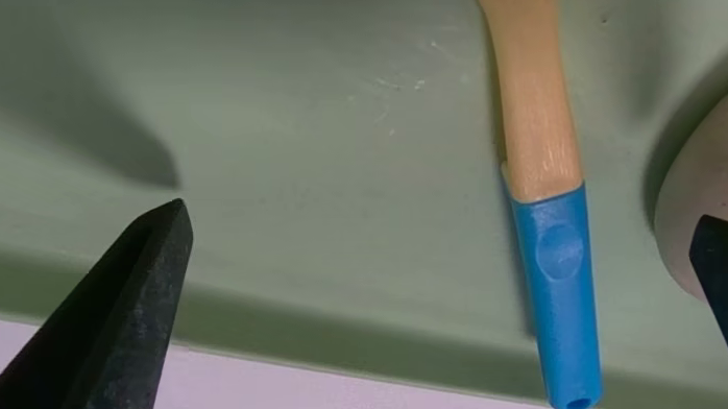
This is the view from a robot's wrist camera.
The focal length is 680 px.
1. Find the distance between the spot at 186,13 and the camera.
~11.0 centimeters
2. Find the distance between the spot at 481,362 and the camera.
~18.3 centimeters
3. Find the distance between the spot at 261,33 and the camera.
~11.4 centimeters
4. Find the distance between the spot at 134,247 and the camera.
~10.8 centimeters
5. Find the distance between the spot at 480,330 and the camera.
~17.6 centimeters
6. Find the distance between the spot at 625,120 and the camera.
~13.6 centimeters
